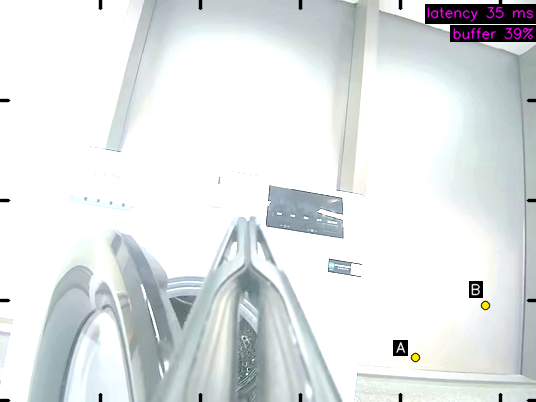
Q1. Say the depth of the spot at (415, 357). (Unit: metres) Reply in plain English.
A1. In camera coordinates, the spot at (415, 357) has a depth of 1.49 metres.

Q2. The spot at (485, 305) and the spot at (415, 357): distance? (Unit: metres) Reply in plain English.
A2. Straight-line distance, the spot at (485, 305) to the spot at (415, 357): 0.54 metres.

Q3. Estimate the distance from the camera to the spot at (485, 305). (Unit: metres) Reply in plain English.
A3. In camera coordinates, the spot at (485, 305) has a depth of 1.61 metres.

